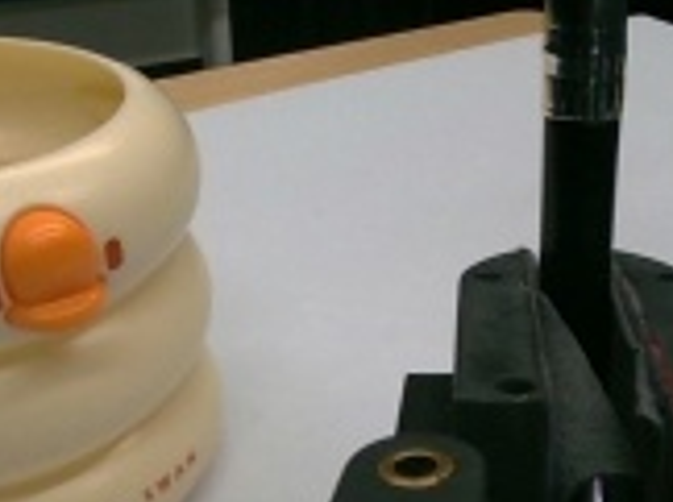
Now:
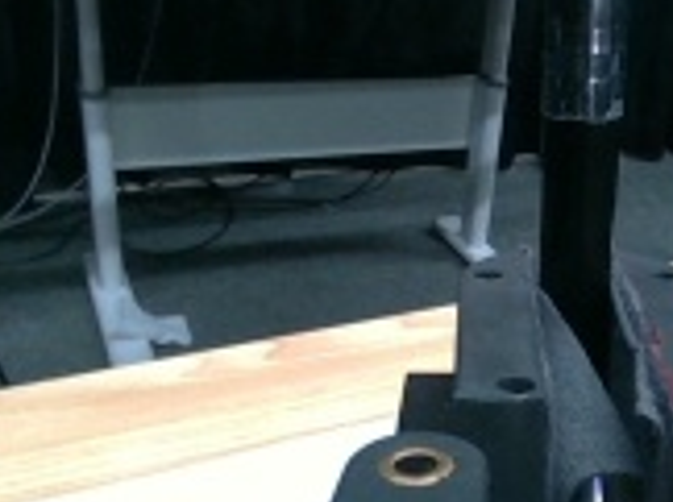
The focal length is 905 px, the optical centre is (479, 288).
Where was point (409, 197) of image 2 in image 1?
hidden
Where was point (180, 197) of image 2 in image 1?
out of view
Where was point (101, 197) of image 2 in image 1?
out of view
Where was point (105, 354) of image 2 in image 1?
out of view
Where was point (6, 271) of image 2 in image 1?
out of view
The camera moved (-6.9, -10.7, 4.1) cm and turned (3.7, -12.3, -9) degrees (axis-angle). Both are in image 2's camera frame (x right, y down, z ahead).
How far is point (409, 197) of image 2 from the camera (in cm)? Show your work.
In image 1: hidden, so can't triangulate
Depth ≈ 221.6 cm
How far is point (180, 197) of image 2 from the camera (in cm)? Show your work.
In image 1: out of view, so can't triangulate
Depth ≈ 205.4 cm
